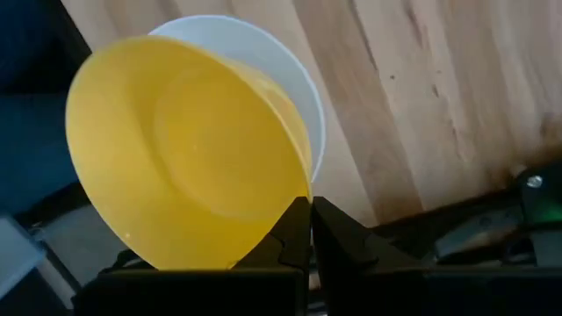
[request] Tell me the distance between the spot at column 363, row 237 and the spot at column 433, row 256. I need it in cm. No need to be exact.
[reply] It comes to 23 centimeters.
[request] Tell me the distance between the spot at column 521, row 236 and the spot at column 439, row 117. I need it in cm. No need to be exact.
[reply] It comes to 13 centimeters.
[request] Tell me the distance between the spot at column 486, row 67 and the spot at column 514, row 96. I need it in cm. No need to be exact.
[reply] It comes to 4 centimeters.
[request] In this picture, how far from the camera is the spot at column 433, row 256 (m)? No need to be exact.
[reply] The depth is 0.26 meters.
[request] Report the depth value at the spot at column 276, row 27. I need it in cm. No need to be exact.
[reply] 24 centimeters or so.
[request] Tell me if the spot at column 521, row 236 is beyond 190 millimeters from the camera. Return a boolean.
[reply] True
